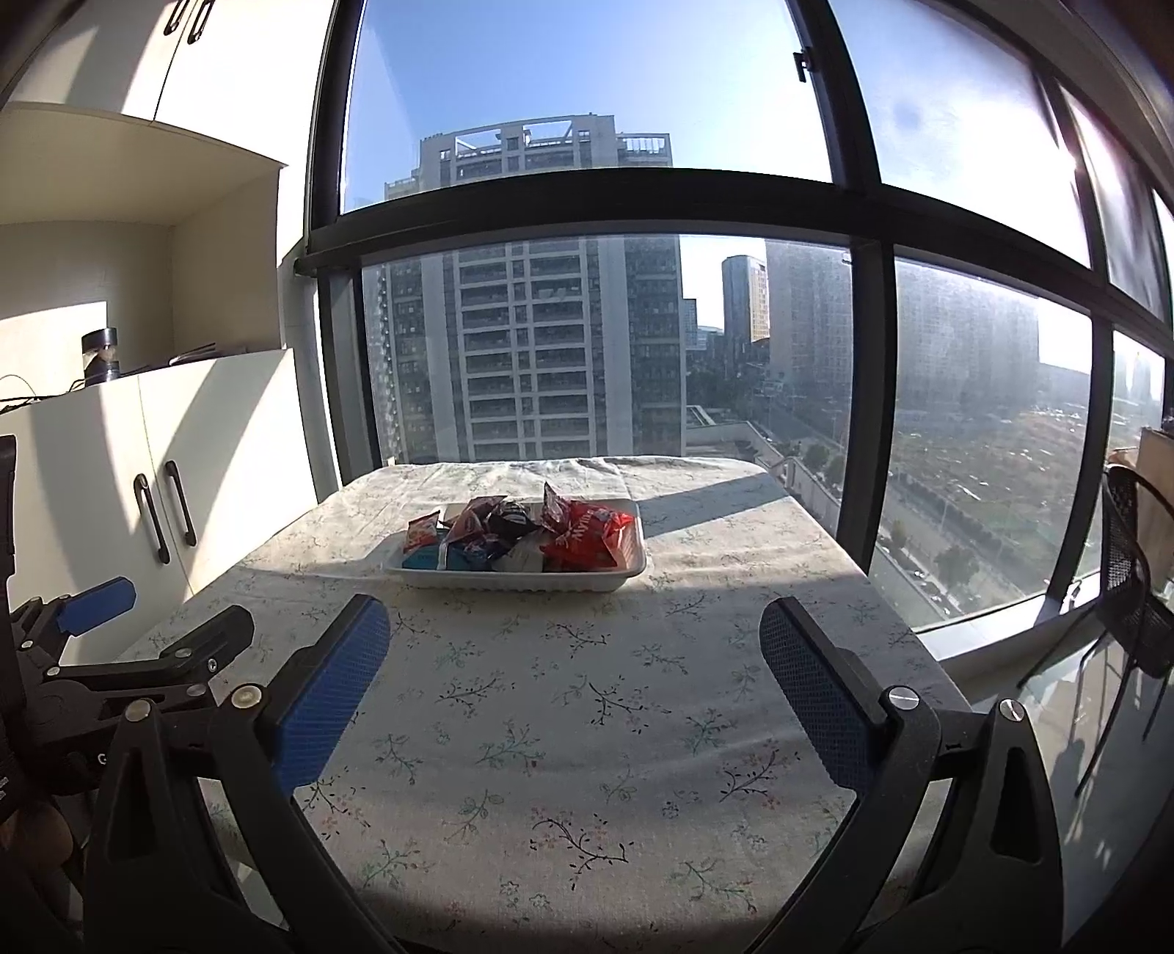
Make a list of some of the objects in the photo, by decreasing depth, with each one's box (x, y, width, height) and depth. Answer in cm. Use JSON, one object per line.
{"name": "white cabinet", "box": [139, 351, 177, 240], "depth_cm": 58.7}
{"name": "blue snack package", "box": [401, 511, 41, 59], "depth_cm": 48.4}
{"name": "black snack package", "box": [485, 500, 54, 45], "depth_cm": 46.4}
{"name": "red snack bag", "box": [542, 501, 93, 71], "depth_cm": 44.3}

